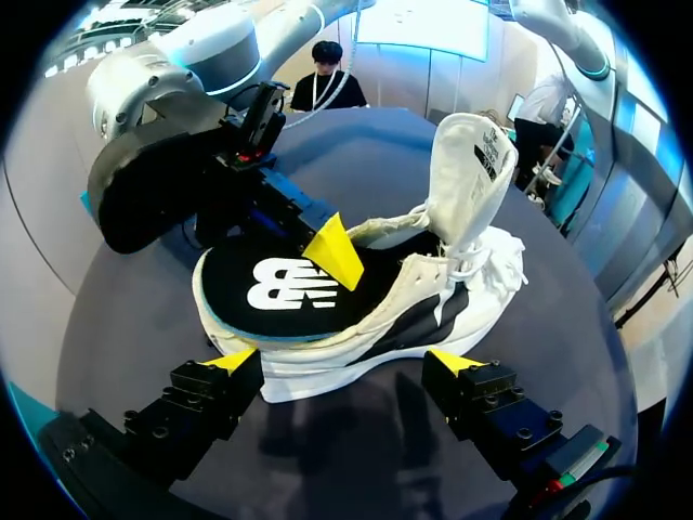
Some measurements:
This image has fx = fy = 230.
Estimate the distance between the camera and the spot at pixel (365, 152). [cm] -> 45.5 cm
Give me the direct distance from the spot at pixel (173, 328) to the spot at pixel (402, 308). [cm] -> 24.0 cm
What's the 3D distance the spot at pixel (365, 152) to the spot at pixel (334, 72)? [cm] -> 128.1 cm
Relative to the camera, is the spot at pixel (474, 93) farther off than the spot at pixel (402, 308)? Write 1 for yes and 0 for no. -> 1
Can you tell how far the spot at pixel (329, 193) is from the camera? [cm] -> 34.4 cm
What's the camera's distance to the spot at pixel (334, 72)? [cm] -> 114.9 cm
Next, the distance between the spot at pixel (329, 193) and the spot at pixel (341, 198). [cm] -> 2.5 cm
